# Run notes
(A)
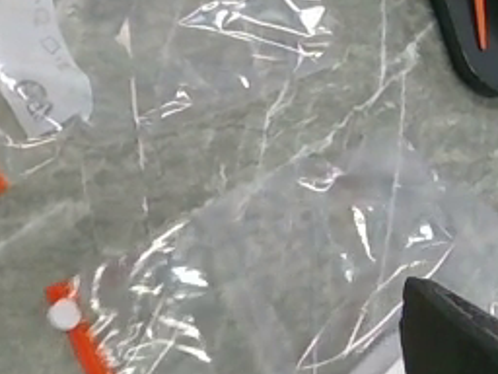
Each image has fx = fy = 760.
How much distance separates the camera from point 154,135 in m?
roughly 0.454 m

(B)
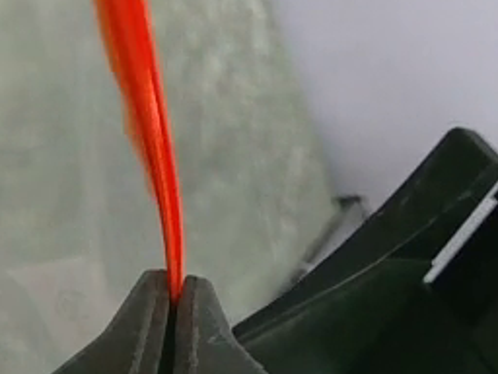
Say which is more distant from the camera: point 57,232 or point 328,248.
point 328,248

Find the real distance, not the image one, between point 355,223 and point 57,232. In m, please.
roughly 0.433 m

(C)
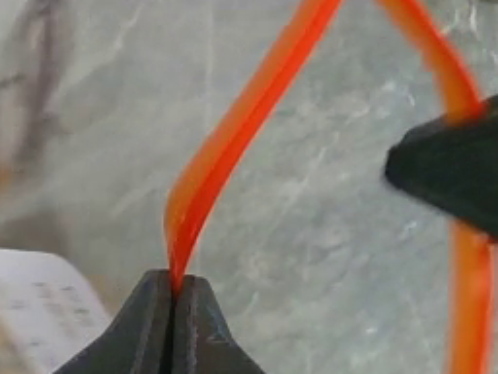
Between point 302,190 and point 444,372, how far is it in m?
roughly 0.161 m

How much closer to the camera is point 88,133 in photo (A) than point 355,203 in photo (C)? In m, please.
0.069 m

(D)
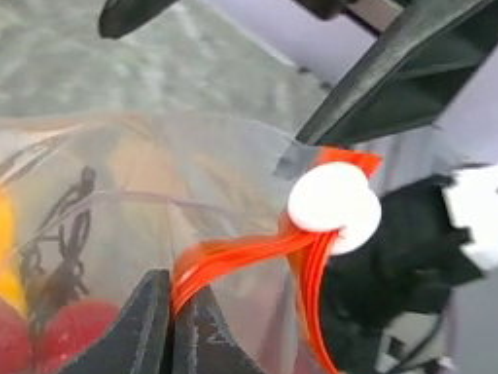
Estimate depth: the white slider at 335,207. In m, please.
roughly 0.144 m

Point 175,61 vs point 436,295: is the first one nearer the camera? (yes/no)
no

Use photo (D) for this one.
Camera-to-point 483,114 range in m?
roughly 0.863 m

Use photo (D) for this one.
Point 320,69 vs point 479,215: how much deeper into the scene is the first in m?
roughly 0.321 m

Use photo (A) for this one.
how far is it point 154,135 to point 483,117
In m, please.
roughly 0.284 m

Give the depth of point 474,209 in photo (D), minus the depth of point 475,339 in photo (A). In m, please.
0.436 m

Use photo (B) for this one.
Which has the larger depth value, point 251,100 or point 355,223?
point 355,223

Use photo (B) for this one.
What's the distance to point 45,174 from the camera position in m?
roughly 0.432 m

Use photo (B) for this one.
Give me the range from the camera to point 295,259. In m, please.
roughly 0.679 m

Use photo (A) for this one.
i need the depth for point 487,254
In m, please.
roughly 0.564 m

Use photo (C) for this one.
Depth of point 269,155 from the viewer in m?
roughly 0.476 m

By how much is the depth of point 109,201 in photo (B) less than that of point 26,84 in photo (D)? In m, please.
0.145 m

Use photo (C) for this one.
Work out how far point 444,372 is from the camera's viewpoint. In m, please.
roughly 0.517 m

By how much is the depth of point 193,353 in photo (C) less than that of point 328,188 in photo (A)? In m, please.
0.410 m

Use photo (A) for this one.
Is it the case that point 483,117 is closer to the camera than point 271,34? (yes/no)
no

